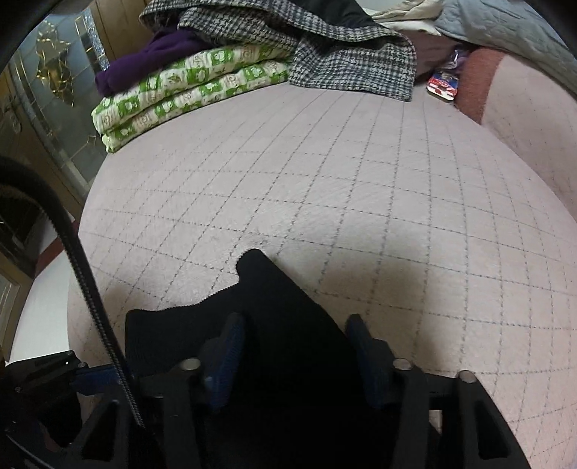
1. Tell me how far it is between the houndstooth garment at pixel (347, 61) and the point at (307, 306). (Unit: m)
0.420 m
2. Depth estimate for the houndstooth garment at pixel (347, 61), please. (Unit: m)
0.321 m
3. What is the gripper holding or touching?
The gripper's fingers seem to be touching a piece of black fabric.
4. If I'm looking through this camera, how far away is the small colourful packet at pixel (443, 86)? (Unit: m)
0.301 m
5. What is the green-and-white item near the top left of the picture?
A folded patterned cloth or quilt
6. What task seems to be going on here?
Handling or folding laundry
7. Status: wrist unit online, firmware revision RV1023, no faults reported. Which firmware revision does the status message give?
RV1023
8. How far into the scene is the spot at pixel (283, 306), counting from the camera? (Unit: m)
0.098 m
